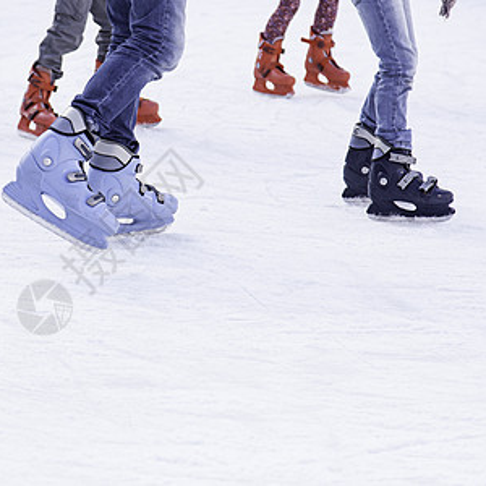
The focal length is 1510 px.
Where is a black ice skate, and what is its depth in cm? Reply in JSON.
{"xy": [405, 190], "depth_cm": 425.2}
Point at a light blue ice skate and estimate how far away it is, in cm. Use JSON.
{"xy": [62, 185], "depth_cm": 364.6}
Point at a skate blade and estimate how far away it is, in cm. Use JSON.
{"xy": [47, 222], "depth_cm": 368.4}
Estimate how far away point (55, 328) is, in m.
3.326
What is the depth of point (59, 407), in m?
2.991
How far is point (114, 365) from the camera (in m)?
3.164
